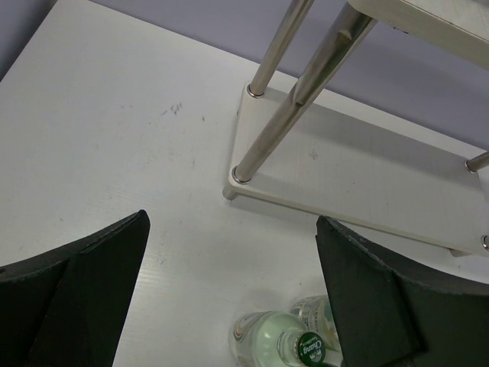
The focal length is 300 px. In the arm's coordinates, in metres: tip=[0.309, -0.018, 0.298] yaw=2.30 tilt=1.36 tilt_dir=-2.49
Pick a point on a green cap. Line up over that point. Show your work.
Green cap: at (311, 348)
Spot straight below the gripper: (169, 291)
Gap right in the image: about 0.109 m
Gap up in the image: about -0.061 m
Image right, in the arm's axes = (cos(yaw), sin(yaw)) = (cos(2.30), sin(2.30)) = (-0.666, 0.746)
Image up, in the arm's axes = (-sin(yaw), cos(yaw)) = (-0.746, -0.666)
Move = gap right * image right + gap up * image up = 0.109 * (-0.666, 0.746) + (-0.061) * (-0.746, -0.666) = (-0.027, 0.122) m
Target = tip + move = (0.309, -0.018) + (-0.027, 0.122) = (0.282, 0.104) m
Distance to move = sqrt((-0.027)^2 + 0.122^2) = 0.125 m
Lined up already (within 0.02 m)? 0.125 >= 0.02, so no
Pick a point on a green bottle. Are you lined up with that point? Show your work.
Green bottle: at (267, 339)
Spot straight below the gripper: (169, 291)
Gap right in the image: about 0.089 m
Gap up in the image: about -0.055 m
Image right, in the arm's axes = (cos(yaw), sin(yaw)) = (cos(2.30), sin(2.30)) = (-0.666, 0.746)
Image up, in the arm's axes = (-sin(yaw), cos(yaw)) = (-0.746, -0.666)
Move = gap right * image right + gap up * image up = 0.089 * (-0.666, 0.746) + (-0.055) * (-0.746, -0.666) = (-0.018, 0.103) m
Target = tip + move = (0.309, -0.018) + (-0.018, 0.103) = (0.291, 0.085) m
Distance to move = sqrt((-0.018)^2 + 0.103^2) = 0.105 m
Lined up (within 0.02 m)? 0.105 >= 0.02, so no
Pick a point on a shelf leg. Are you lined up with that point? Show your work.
Shelf leg: at (352, 24)
Spot straight below the gripper: (169, 291)
Gap right in the image: about 0.071 m
Gap up in the image: about 0.138 m
Image right, in the arm's axes = (cos(yaw), sin(yaw)) = (cos(2.30), sin(2.30)) = (-0.666, 0.746)
Image up, in the arm's axes = (-sin(yaw), cos(yaw)) = (-0.746, -0.666)
Move = gap right * image right + gap up * image up = 0.071 * (-0.666, 0.746) + 0.138 * (-0.746, -0.666) = (-0.150, -0.039) m
Target = tip + move = (0.309, -0.018) + (-0.150, -0.039) = (0.159, -0.057) m
Distance to move = sqrt((-0.150)^2 + (-0.039)^2) = 0.155 m
Lined up (within 0.02 m)? 0.155 >= 0.02, so no
